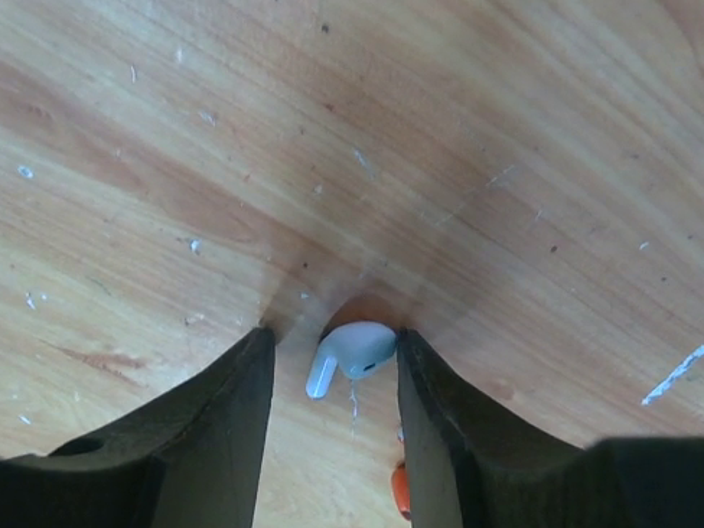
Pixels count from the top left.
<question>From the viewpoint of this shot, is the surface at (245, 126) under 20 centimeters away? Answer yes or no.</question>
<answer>yes</answer>
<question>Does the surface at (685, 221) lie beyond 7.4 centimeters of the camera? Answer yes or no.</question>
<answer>yes</answer>
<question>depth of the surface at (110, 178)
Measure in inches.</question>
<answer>approx. 4.9 inches</answer>
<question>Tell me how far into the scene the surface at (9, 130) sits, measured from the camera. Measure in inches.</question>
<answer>approx. 4.7 inches</answer>
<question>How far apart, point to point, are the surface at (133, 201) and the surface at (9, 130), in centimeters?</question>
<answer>approx. 2.8 centimeters</answer>
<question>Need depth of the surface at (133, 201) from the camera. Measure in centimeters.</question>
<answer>approx. 12.8 centimeters</answer>
